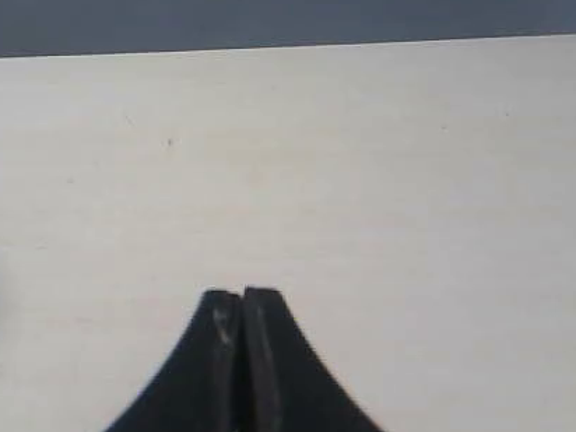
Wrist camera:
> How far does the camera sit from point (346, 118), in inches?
Around 20.3 inches.
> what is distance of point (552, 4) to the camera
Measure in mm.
Around 885 millimeters.
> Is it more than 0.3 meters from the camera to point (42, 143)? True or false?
True.
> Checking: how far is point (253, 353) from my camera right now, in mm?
Around 95 millimeters.
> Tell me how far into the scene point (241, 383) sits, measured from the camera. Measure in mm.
Around 95 millimeters.
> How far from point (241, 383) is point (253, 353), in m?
Around 0.004 meters.
